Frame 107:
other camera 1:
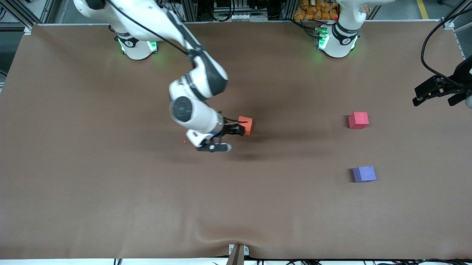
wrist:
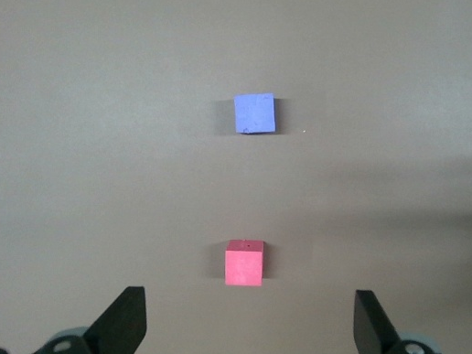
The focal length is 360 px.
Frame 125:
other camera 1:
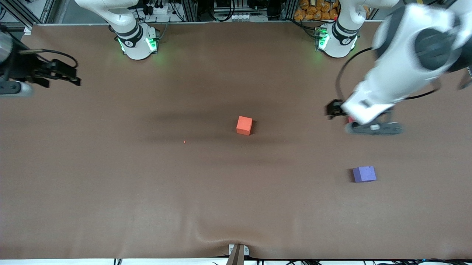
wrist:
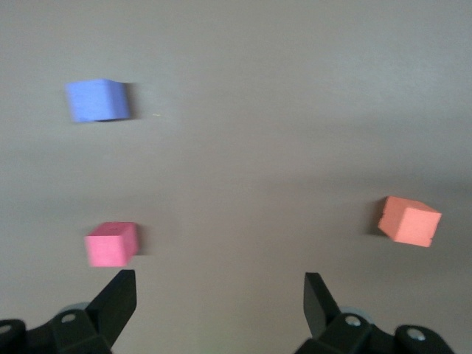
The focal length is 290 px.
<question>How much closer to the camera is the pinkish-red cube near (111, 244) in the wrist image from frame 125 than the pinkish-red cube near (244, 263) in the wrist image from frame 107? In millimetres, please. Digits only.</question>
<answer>91</answer>
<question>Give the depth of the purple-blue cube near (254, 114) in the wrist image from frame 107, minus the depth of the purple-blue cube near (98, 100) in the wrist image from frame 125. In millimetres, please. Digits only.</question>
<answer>123</answer>
